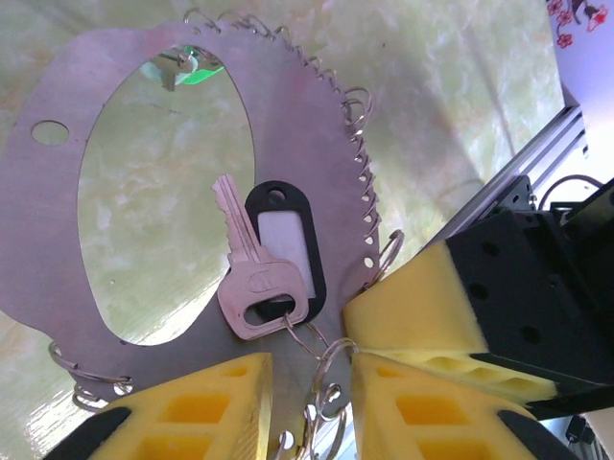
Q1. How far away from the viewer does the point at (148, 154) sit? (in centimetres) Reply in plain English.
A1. The estimated depth of the point at (148, 154) from the camera is 23.5 centimetres.

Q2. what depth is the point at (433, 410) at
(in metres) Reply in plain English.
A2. The camera sees the point at (433, 410) at a depth of 0.072 metres.

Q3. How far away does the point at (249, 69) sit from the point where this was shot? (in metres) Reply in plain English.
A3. In camera coordinates, the point at (249, 69) has a depth of 0.126 metres.

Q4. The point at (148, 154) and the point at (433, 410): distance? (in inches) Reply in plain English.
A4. The point at (148, 154) and the point at (433, 410) sit about 8.7 inches from each other.

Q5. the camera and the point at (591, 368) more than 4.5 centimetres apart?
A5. Yes.

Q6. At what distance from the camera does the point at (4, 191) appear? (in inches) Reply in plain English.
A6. Relative to the camera, the point at (4, 191) sits at a depth of 3.4 inches.

